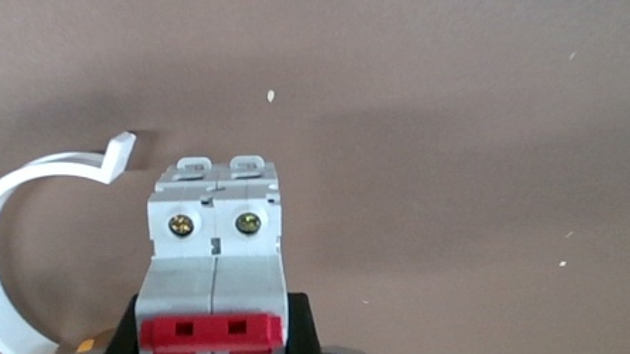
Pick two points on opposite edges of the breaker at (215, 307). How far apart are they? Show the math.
True size: about 3.6 cm
Endpoints: (136, 307), (286, 307)
Apparent size = 286 - 136 = 150 px
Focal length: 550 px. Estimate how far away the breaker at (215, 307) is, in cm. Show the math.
Distance from the camera = focal length * true size / apparent size = 550 * 3.6 / 150 = 13.2 cm
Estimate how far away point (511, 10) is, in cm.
23.8
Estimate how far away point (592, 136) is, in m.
0.245
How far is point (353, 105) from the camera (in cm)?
25.4
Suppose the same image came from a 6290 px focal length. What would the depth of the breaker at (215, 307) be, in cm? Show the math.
Distance from the camera = focal length * true size / apparent size = 6290 * 3.6 / 150 = 151.0 cm
